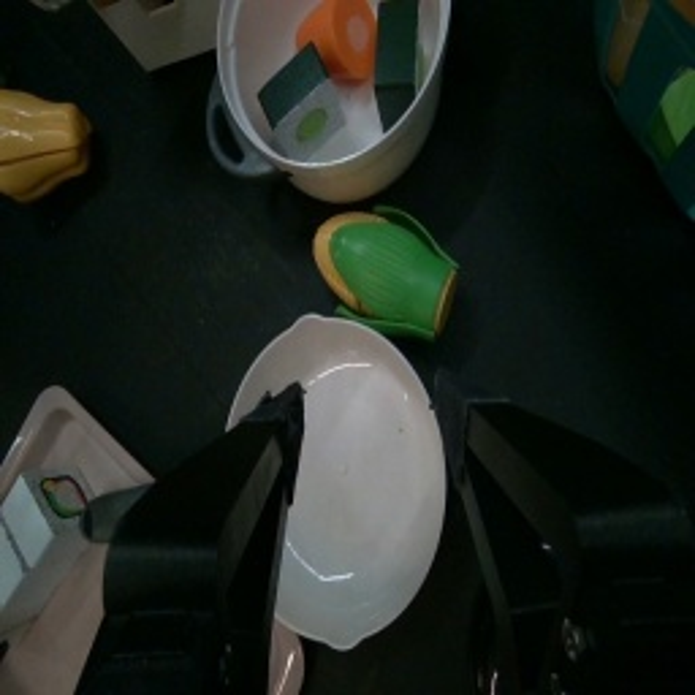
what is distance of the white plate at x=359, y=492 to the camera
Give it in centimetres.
around 21.6 cm
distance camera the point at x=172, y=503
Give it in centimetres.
around 7.9 cm
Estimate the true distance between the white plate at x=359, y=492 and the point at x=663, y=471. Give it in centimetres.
around 13.7 cm
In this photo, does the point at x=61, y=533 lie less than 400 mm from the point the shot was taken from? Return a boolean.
true
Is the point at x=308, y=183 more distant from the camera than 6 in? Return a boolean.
true
